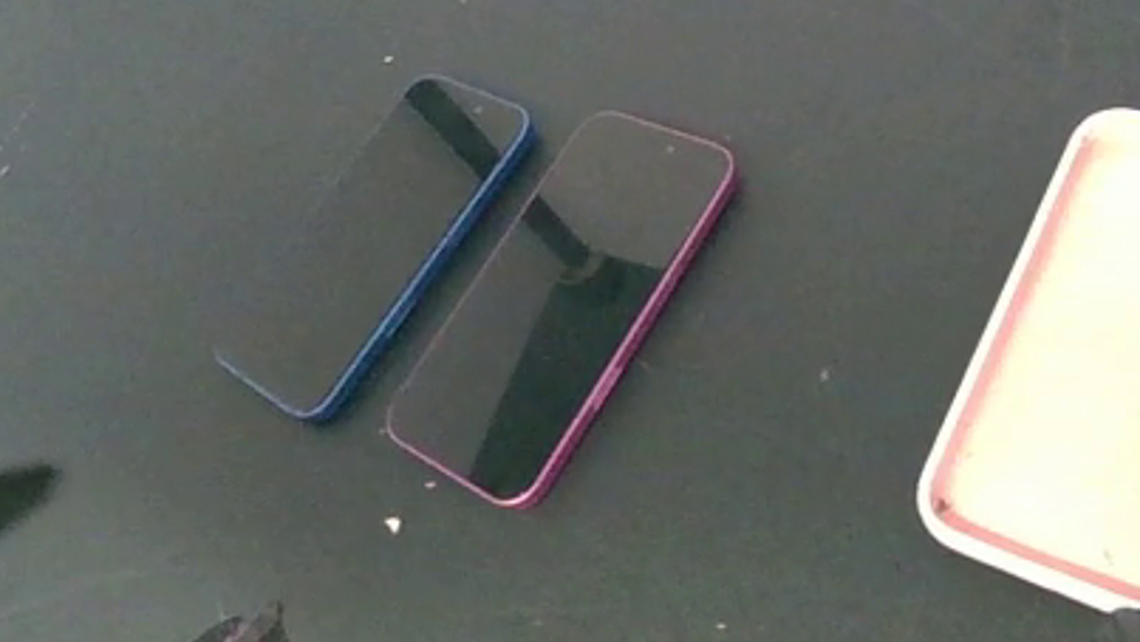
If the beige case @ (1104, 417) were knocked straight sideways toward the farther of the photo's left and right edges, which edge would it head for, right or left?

Left

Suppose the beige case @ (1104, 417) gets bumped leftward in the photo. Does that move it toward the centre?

Yes

